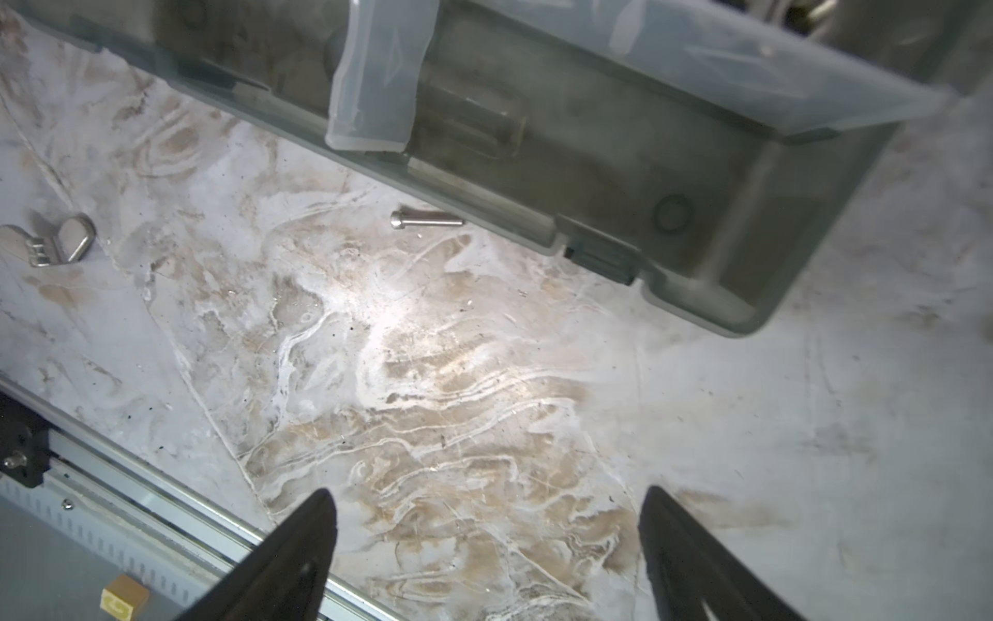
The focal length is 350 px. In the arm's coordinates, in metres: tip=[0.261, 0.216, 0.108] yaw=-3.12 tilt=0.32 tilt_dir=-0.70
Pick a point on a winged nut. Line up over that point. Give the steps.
Winged nut: pixel (76, 239)
Going straight down, the gripper lands at: (528, 364)
Error right in the picture ≈ -0.282 m
Error up in the picture ≈ 0.057 m
Picture right, in the arm's axes = (cos(yaw), sin(yaw)) = (cos(-3.12), sin(-3.12)) = (-1.000, -0.022)
Picture up, in the arm's axes = (-sin(yaw), cos(yaw)) = (0.022, -1.000)
Move = error right × picture right + error up × picture up = -0.282 × (-1.000, -0.022) + 0.057 × (0.022, -1.000) = (0.283, -0.051) m
New position = tip + move = (0.261, 0.216) + (0.283, -0.051) = (0.544, 0.165) m
Length of the move = √(0.283² + (-0.051)²) = 0.288 m
Lined up before moving (within 0.02 m)? 0.288 ≥ 0.02, so no
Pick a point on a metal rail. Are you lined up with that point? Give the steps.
Metal rail: pixel (161, 500)
Going straight down, the gripper lands at: (528, 364)
Error right in the picture ≈ -0.291 m
Error up in the picture ≈ -0.137 m
Picture right, in the arm's axes = (cos(yaw), sin(yaw)) = (cos(-3.12), sin(-3.12)) = (-1.000, -0.022)
Picture up, in the arm's axes = (-sin(yaw), cos(yaw)) = (0.022, -1.000)
Move = error right × picture right + error up × picture up = -0.291 × (-1.000, -0.022) + (-0.137) × (0.022, -1.000) = (0.288, 0.143) m
New position = tip + move = (0.261, 0.216) + (0.288, 0.143) = (0.549, 0.359) m
Length of the move = √(0.288² + 0.143²) = 0.322 m
Lined up (within 0.02 m)? 0.322 ≥ 0.02, so no
